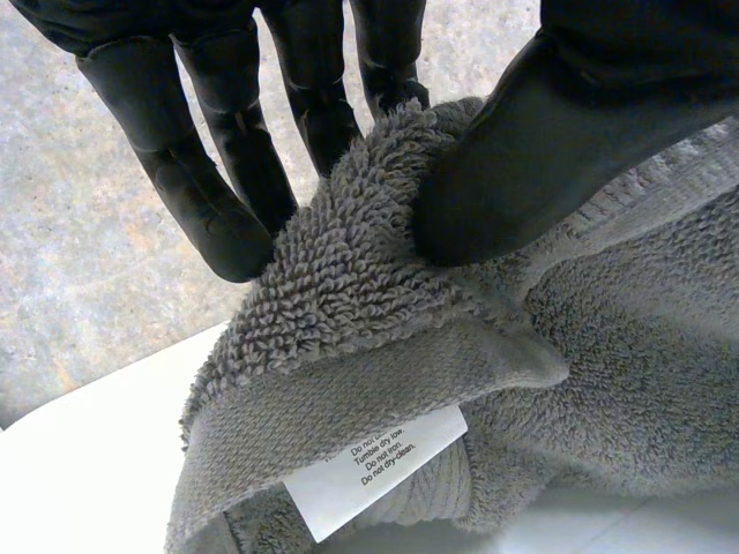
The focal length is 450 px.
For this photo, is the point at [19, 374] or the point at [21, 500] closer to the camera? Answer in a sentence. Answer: Of the point at [19, 374] and the point at [21, 500], nearest the camera position is the point at [21, 500].
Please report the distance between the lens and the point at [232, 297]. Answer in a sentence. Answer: The distance from the camera to the point at [232, 297] is 65.4 centimeters.
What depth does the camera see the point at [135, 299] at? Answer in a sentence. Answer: The point at [135, 299] lies at roughly 61.3 centimeters from the camera.
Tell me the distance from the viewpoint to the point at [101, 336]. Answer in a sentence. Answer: The point at [101, 336] is at a depth of 60.9 centimeters.
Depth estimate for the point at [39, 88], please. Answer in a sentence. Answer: From the viewpoint of this photo, the point at [39, 88] is 53.0 centimeters away.
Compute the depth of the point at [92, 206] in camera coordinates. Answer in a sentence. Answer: The point at [92, 206] lies at roughly 57.4 centimeters from the camera.
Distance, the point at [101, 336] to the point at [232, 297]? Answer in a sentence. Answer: Taking depth into account, the point at [101, 336] and the point at [232, 297] are 17.9 centimeters apart.
